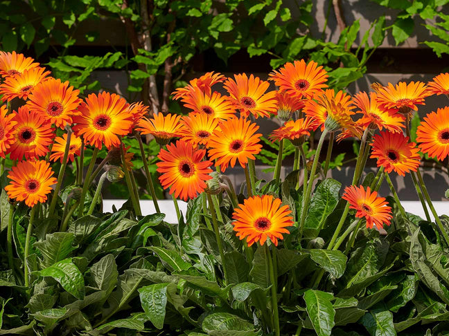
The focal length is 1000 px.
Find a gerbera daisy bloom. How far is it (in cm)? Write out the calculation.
Pixel: (183, 170)
Edges: (171, 143), (195, 196)
Size in pixels = sqrt((195 - 171)^2 + (196 - 143)^2) = 58 px
True size: about 8.4 cm
Distance from the camera = focal length * true size / size in pixels = 1000 * 8.4 / 58 = 144.8 cm
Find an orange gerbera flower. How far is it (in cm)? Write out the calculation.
Pixel: (262, 220)
Edges: (233, 222), (292, 216)
Size in pixels = sqrt((292 - 233)^2 + (222 - 216)^2) = 59 px
True size: about 8.4 cm
Distance from the camera = focal length * true size / size in pixels = 1000 * 8.4 / 59 = 142.4 cm
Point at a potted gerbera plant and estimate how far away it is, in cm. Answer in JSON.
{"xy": [272, 276], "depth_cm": 147.3}
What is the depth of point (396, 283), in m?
1.599
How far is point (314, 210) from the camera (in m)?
1.628
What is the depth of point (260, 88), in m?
1.552
